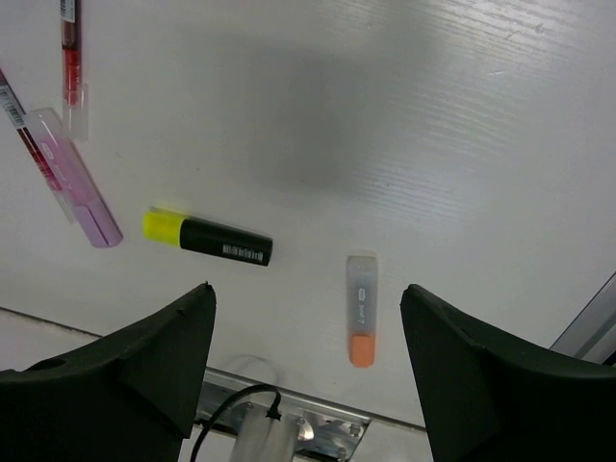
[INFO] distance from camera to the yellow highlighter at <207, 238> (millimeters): 303
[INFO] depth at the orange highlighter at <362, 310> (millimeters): 318
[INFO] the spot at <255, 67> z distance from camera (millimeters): 237
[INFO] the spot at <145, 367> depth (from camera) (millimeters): 86
